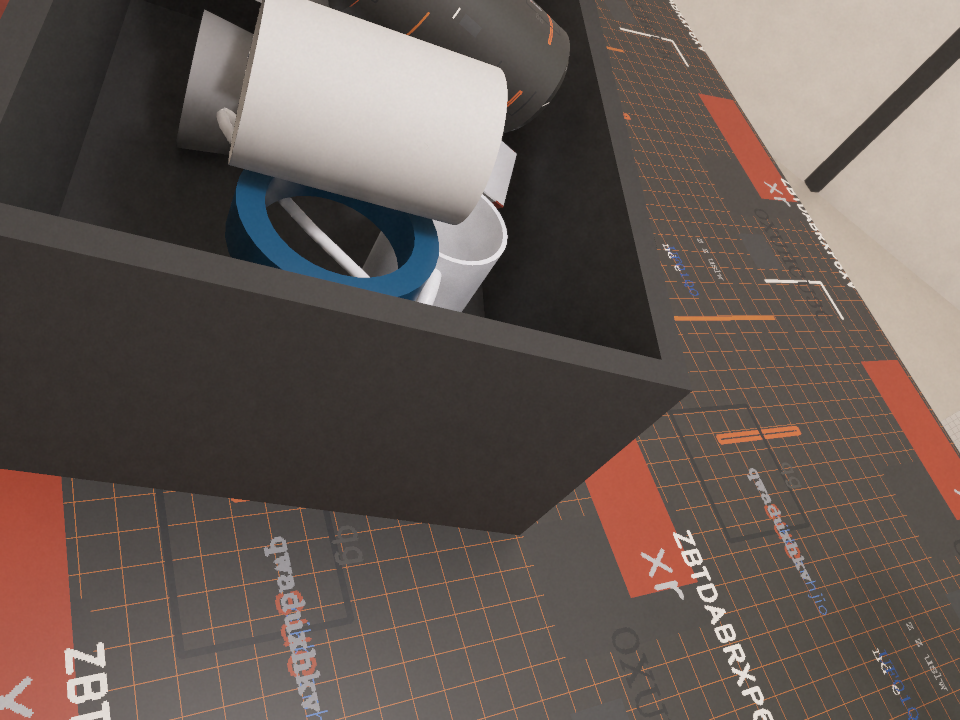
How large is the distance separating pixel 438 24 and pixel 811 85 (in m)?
2.070

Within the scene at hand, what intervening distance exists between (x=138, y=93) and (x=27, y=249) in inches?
12.90

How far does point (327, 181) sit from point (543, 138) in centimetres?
21.2

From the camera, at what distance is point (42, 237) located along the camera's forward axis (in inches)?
10.39

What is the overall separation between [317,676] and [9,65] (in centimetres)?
29.4

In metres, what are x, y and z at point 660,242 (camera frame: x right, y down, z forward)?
(0.161, -0.105, 0.718)

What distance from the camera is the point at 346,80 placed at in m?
0.340

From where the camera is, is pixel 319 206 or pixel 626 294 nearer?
pixel 626 294

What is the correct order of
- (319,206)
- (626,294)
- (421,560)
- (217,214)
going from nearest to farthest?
(626,294), (421,560), (217,214), (319,206)

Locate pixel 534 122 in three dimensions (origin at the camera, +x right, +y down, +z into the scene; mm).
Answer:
(38, -164, 556)

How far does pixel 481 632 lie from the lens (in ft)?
1.443

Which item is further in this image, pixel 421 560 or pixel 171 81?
pixel 171 81

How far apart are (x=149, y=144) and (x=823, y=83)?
81.84 inches

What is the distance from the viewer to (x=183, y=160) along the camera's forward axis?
53.0cm

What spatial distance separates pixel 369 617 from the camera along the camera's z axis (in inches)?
16.44

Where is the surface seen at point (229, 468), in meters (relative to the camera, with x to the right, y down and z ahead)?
(-0.123, 0.053, 0.394)

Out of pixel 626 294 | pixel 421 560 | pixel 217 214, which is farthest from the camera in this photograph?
pixel 217 214

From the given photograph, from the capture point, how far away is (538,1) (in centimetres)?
59.5

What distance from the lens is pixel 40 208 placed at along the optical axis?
0.400m

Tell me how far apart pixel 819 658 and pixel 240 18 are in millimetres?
618

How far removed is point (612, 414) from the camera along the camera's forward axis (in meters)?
0.374

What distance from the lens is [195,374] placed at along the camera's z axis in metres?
0.327

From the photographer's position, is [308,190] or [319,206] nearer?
[308,190]
